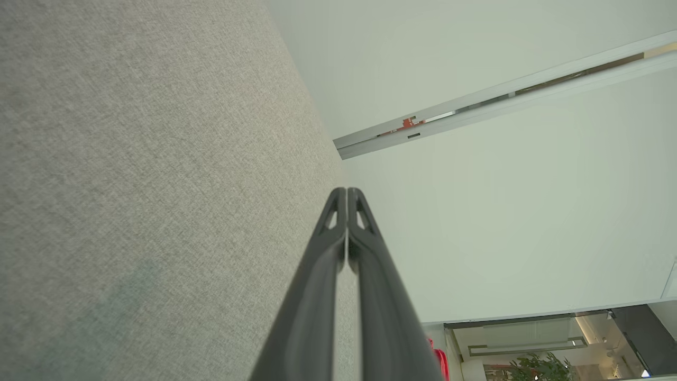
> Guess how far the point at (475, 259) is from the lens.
0.946 metres
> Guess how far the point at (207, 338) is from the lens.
0.154 metres
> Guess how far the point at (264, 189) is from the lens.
0.230 metres
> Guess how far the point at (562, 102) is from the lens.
0.626 metres
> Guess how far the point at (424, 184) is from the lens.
0.809 metres
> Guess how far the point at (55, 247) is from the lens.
0.103 metres
